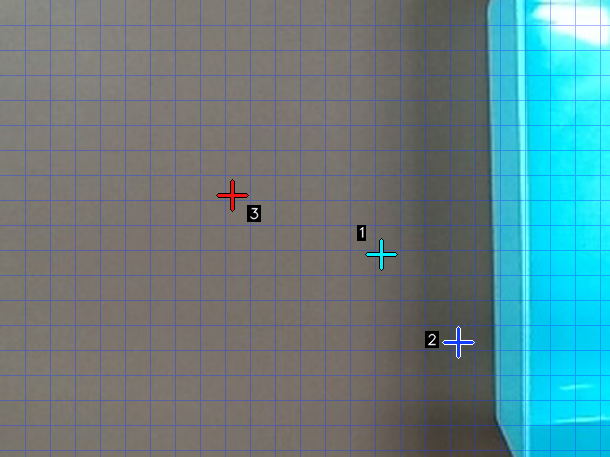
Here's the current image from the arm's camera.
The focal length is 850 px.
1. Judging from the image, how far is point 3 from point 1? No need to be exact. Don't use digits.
Eleven centimetres
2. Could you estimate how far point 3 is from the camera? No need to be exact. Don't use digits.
Fifty-seven centimetres
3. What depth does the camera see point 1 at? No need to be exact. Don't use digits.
Fifty-eight centimetres
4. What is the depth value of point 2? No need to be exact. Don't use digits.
Fifty-nine centimetres
